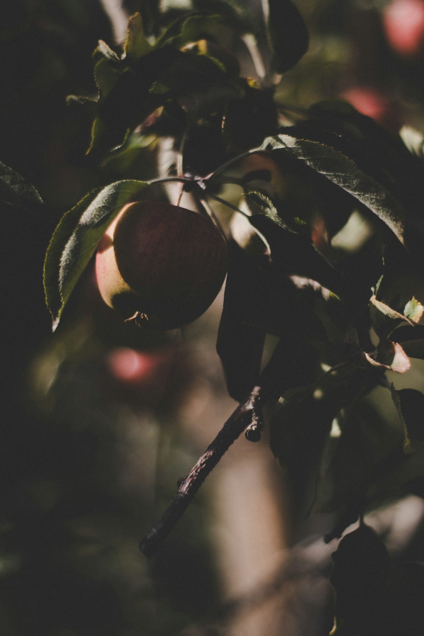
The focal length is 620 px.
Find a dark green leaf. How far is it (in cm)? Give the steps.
Location: (240, 324)
Edges: (239, 400), (241, 249)
Span in the image = sqrt((241 - 239)**2 + (400 - 249)**2) = 151 px
Actual span ~ 8.4 cm
Distance from the camera = focal length * actual span / span in the image = 620 * 8.4 / 151 = 34.5 cm
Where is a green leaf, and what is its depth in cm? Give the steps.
Location: (81, 240)
Edges: (46, 302), (118, 181)
Span in the image = sqrt((118 - 46)**2 + (302 - 181)**2) = 141 px
Actual span ~ 6.4 cm
Distance from the camera = focal length * actual span / span in the image = 620 * 6.4 / 141 = 28.1 cm
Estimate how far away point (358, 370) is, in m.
0.353
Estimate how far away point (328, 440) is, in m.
0.350
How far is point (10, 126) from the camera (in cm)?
43.7
